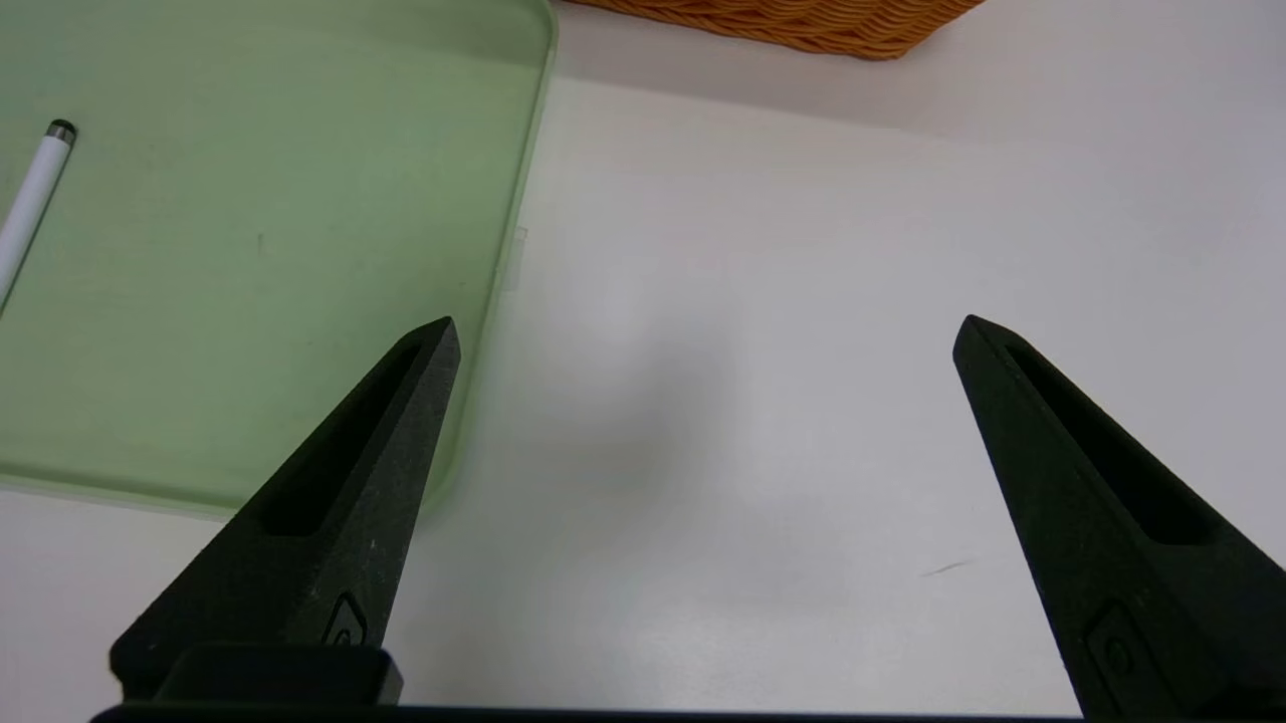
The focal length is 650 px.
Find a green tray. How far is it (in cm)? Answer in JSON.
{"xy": [278, 219], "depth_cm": 28.5}
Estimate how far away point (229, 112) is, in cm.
29.9
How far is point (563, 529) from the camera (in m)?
0.255
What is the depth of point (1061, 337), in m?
0.296
